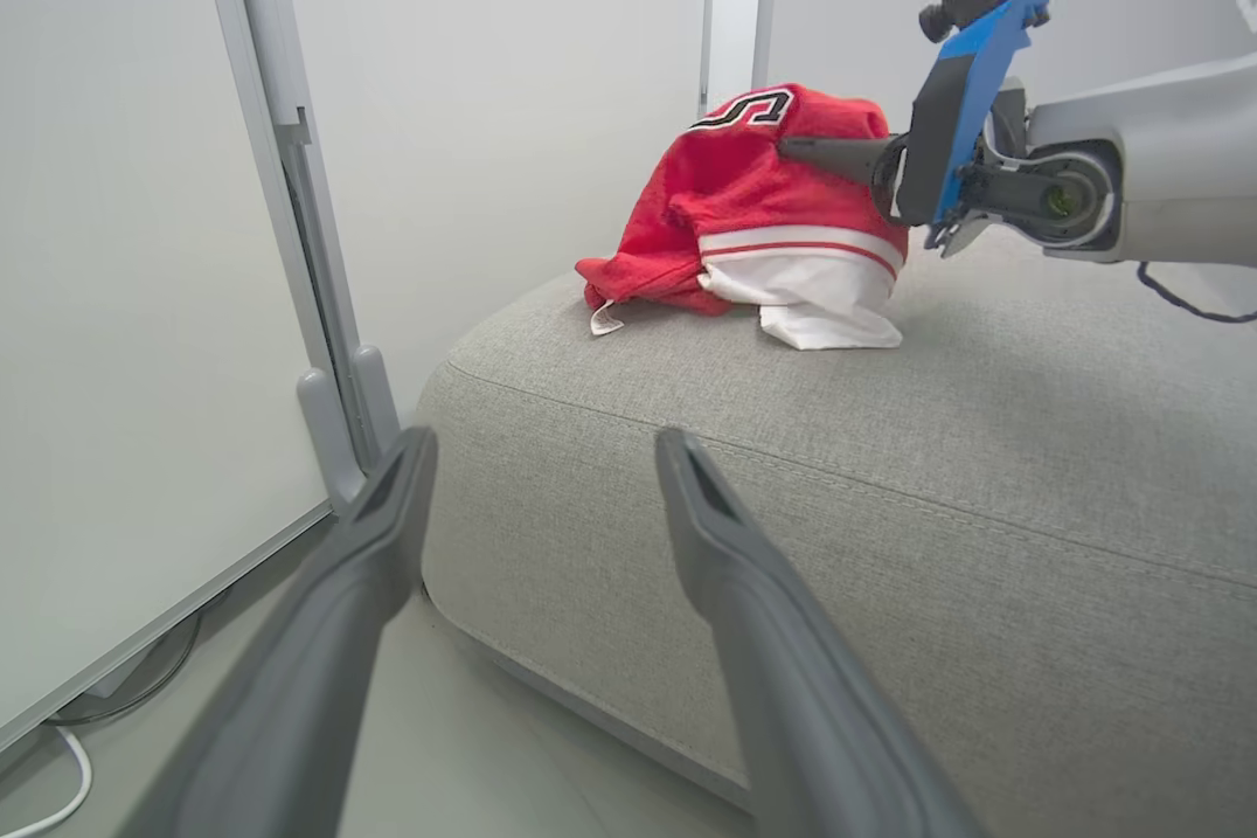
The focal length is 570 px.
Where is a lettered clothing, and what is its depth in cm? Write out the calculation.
Pixel: (750, 199)
Edges: (738, 303), (752, 89)
Size in pixels = √((752 − 738)² + (303 − 89)²) = 214 px
Actual size ≈ 13.6 cm
Depth = focal length × actual size / size in pixels = 570 × 13.6 / 214 = 36.2 cm
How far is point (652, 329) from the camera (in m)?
0.38
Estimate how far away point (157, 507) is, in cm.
52.8
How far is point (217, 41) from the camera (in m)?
0.48
